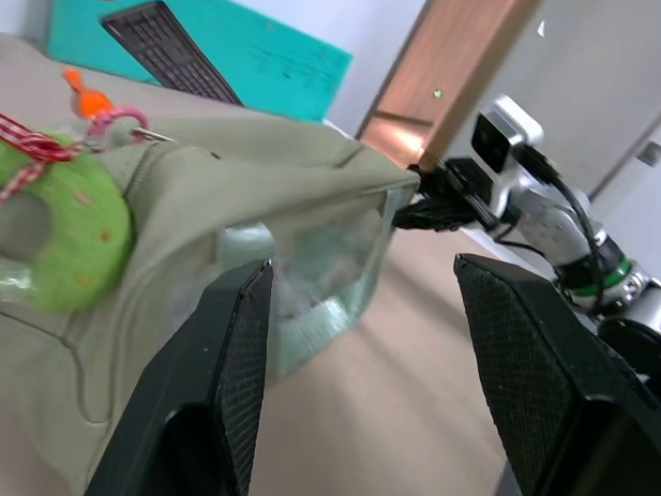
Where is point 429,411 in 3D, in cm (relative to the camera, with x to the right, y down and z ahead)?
(8.1, 13.5, 34.4)

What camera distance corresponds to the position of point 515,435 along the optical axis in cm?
7.1

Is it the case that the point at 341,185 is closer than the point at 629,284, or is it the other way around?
the point at 341,185

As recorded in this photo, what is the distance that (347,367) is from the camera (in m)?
0.344

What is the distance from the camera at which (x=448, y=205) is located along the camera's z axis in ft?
1.233

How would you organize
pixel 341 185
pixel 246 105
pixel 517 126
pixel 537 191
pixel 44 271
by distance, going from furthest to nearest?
pixel 246 105
pixel 537 191
pixel 517 126
pixel 341 185
pixel 44 271

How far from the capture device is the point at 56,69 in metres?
0.570

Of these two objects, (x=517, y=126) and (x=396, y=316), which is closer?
(x=517, y=126)

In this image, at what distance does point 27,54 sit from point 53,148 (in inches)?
22.50

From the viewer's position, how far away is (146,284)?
5.92 inches

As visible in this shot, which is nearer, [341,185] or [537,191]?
[341,185]

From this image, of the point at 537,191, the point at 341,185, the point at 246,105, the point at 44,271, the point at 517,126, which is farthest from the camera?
the point at 246,105

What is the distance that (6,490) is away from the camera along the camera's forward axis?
173mm

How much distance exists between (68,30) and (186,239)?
0.598 metres

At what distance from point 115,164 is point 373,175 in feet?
0.547

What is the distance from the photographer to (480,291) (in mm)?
90

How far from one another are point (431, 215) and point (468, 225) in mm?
41

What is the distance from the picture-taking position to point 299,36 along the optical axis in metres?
0.798

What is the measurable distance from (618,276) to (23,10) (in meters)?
0.820

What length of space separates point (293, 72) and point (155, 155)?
0.721 metres

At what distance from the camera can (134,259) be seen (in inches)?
6.08

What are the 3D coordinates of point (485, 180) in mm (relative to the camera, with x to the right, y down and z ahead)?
(133, -58, 361)

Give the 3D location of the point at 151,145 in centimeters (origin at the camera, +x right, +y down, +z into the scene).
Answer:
(-7.8, -4.5, 18.4)
